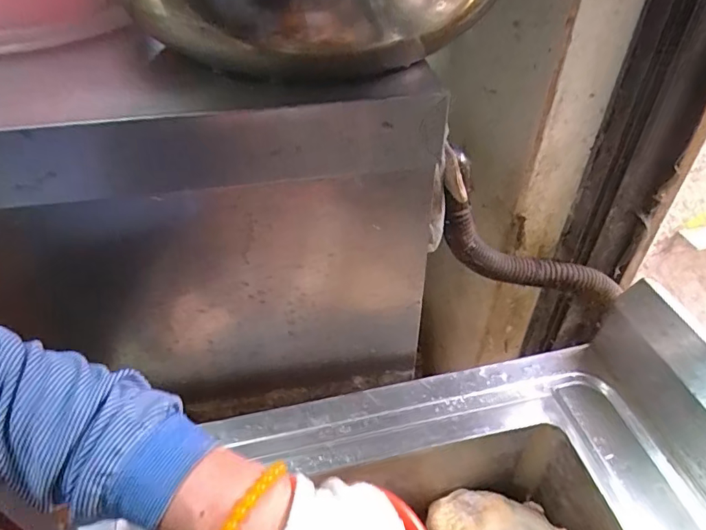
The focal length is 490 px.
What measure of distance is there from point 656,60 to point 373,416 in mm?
447

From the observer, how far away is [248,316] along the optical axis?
18.80 inches

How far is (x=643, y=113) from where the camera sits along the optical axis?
0.507m

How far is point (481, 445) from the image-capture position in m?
0.538

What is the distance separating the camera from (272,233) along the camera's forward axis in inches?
16.21

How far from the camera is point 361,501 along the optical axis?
314 mm

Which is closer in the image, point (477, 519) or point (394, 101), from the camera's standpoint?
point (394, 101)

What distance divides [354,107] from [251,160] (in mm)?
83

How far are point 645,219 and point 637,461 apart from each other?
0.283 m

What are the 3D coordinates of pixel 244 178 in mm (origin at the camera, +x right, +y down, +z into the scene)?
(-80, -64, 364)

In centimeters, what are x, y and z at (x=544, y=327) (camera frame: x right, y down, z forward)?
(28.5, 9.2, 73.3)

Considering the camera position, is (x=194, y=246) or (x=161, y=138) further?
(x=194, y=246)

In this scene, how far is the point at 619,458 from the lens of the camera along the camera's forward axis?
495mm

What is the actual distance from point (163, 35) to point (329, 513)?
1.136 ft

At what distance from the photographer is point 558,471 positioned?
1.809 ft

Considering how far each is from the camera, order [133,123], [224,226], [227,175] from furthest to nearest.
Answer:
[224,226]
[227,175]
[133,123]

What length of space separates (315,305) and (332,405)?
12.7 cm

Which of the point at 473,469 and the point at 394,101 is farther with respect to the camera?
the point at 473,469

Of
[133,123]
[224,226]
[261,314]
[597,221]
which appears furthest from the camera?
[597,221]

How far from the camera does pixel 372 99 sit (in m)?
0.341

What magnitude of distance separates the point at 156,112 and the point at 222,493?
24.2 centimetres

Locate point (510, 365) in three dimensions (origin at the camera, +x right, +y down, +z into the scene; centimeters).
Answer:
(18.2, 11.6, 57.0)

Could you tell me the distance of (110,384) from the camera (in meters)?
0.306
